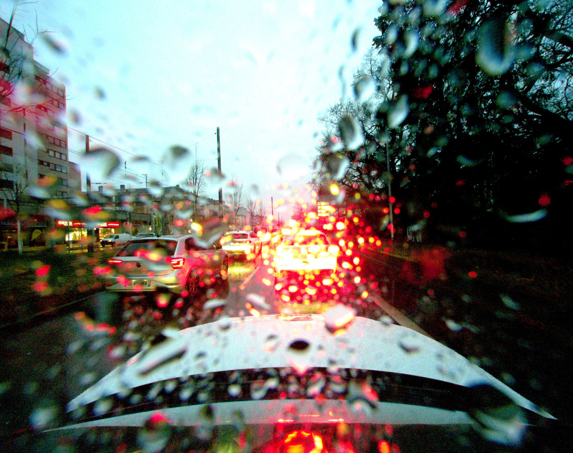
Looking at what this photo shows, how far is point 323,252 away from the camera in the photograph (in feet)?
20.4

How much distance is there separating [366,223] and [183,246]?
53.2 ft

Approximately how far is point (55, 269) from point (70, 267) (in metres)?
0.55

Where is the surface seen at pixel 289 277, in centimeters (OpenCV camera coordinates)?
(7, 134, 614)

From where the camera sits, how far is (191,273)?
5179mm

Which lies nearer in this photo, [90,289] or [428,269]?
[90,289]

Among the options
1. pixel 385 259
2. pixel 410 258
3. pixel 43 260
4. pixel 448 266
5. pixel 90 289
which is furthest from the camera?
pixel 43 260

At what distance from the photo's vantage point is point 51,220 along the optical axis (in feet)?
122

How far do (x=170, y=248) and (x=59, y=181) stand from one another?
222 feet

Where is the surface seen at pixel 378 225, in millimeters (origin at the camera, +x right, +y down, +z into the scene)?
(6720, -52, 16712)

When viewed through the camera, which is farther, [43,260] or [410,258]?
[43,260]

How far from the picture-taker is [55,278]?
7.34 meters

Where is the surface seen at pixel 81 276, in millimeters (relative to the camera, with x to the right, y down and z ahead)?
(-6871, 1644, 7876)

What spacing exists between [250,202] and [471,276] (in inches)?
1207

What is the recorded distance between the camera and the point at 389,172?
14.3m

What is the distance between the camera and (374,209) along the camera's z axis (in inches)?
605

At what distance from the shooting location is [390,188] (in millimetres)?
13992

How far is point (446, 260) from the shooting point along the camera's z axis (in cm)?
685

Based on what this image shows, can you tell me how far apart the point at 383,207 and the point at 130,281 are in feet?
45.8

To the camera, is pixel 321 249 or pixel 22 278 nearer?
pixel 321 249

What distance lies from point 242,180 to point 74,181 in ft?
208

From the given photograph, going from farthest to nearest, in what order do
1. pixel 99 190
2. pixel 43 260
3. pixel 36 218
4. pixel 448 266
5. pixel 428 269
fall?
pixel 36 218 → pixel 99 190 → pixel 43 260 → pixel 428 269 → pixel 448 266

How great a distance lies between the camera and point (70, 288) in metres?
5.82
